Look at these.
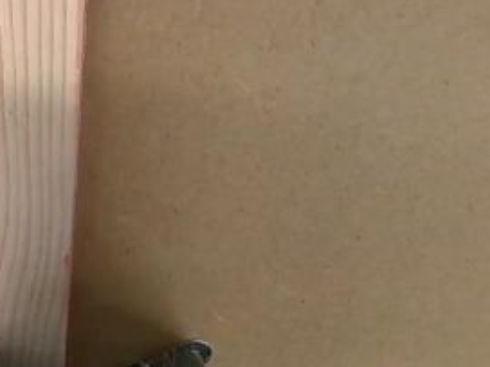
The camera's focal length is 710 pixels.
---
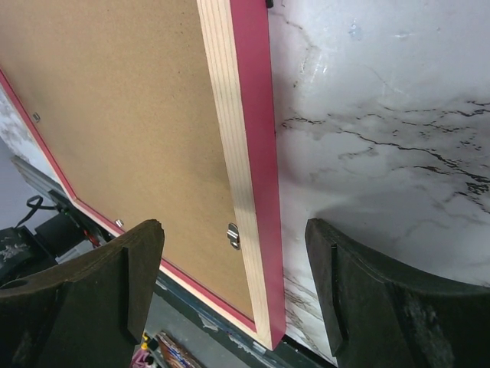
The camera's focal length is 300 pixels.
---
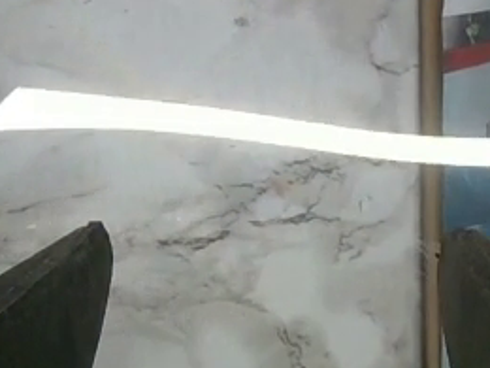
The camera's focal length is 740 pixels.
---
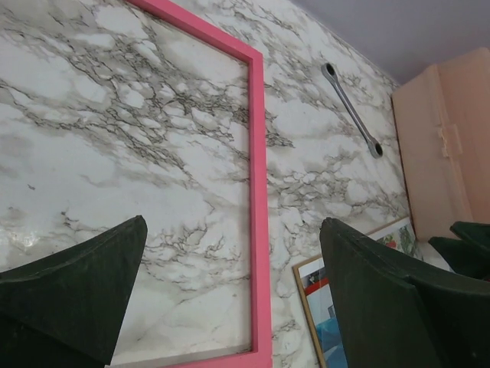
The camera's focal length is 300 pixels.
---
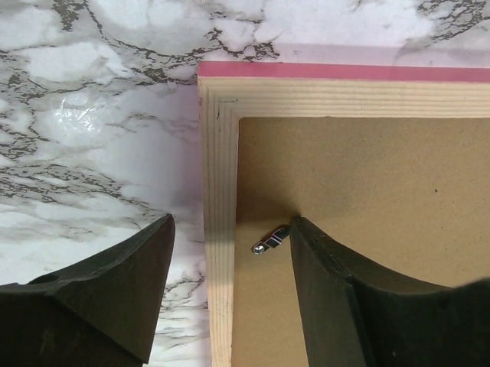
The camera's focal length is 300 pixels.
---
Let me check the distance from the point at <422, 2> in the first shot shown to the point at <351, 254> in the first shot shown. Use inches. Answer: 2.0
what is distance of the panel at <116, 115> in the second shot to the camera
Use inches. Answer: 7.9
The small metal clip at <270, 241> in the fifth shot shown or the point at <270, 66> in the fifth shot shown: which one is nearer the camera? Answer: point at <270, 66> in the fifth shot shown
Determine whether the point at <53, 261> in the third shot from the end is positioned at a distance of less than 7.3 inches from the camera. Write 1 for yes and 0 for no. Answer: 1
